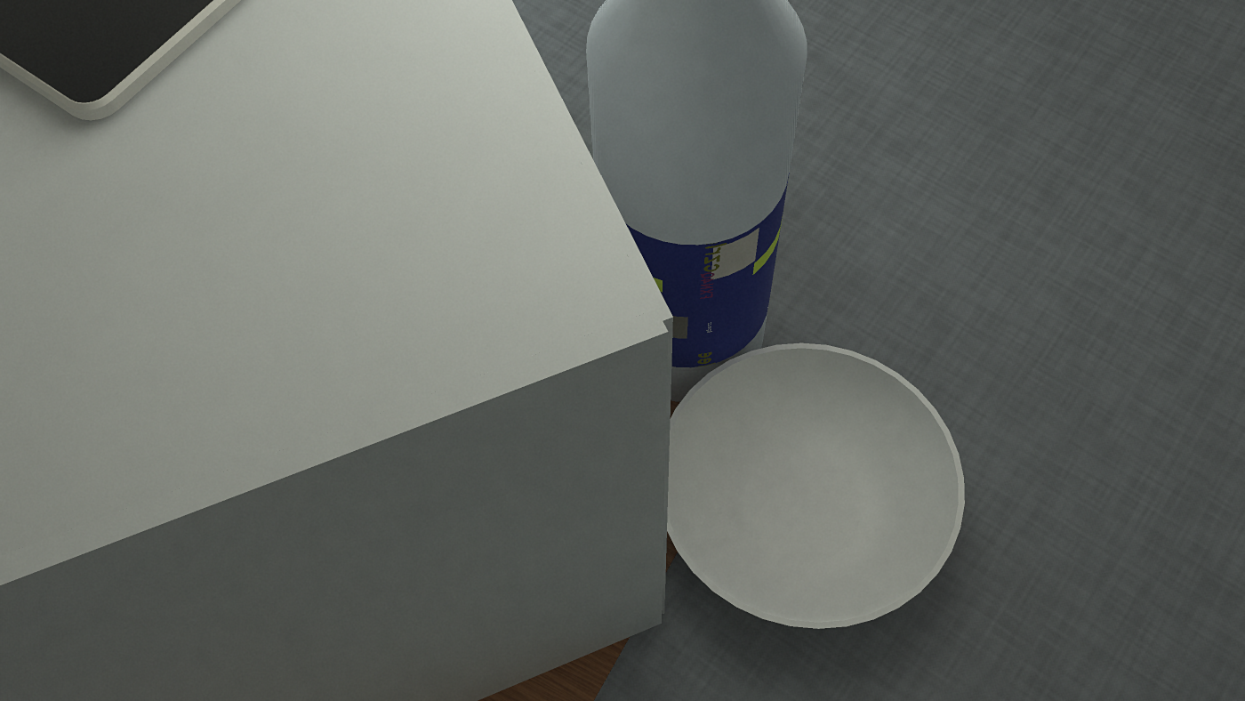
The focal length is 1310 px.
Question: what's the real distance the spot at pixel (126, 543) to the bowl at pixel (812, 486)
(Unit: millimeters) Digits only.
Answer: 393

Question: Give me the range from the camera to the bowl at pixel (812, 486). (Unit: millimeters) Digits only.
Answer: 678

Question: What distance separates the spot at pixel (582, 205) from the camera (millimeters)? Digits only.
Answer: 412

